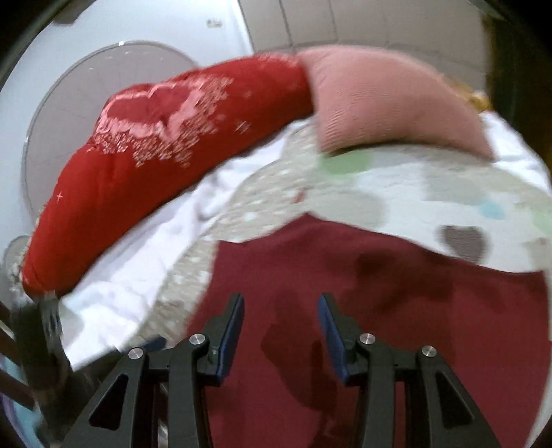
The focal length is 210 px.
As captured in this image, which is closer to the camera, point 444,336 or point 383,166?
point 444,336

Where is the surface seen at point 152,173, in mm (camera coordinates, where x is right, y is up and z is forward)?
(-198, 113, 282)

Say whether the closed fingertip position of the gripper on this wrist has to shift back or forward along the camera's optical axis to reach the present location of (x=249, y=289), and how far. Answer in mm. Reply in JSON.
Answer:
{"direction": "forward", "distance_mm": 46}

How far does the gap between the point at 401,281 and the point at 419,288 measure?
2.1cm

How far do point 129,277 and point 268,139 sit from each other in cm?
37.8

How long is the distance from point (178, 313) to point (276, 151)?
12.29 inches

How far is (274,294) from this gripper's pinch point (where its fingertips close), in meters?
0.040

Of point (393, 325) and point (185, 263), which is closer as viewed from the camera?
point (393, 325)

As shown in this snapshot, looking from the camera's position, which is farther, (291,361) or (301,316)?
(301,316)

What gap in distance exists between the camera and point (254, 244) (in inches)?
7.94

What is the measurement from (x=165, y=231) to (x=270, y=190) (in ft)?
0.575

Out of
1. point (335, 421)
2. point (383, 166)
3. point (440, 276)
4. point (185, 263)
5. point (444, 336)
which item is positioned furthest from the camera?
point (383, 166)

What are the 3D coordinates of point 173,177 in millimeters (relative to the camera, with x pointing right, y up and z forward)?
(-172, 111, 310)

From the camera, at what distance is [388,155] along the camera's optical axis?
0.914 ft

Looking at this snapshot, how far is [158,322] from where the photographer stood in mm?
200

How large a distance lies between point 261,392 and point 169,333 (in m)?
0.127

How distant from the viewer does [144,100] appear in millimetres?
307

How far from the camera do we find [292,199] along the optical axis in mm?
281

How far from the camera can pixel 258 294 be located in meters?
0.171

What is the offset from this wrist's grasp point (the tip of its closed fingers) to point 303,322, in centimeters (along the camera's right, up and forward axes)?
(1.7, -1.8, 1.1)

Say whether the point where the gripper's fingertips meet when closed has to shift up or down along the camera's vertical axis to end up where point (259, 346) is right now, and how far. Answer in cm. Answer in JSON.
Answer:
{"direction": "down", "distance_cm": 3.6}

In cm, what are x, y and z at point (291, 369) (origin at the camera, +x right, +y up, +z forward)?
(0.9, -8.4, 12.6)

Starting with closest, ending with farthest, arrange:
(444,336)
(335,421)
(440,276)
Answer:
(335,421) < (444,336) < (440,276)

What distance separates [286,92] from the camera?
0.384 meters

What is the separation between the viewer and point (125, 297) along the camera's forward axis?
0.229 metres

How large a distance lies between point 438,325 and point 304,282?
0.412ft

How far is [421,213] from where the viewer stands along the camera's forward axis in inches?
8.53
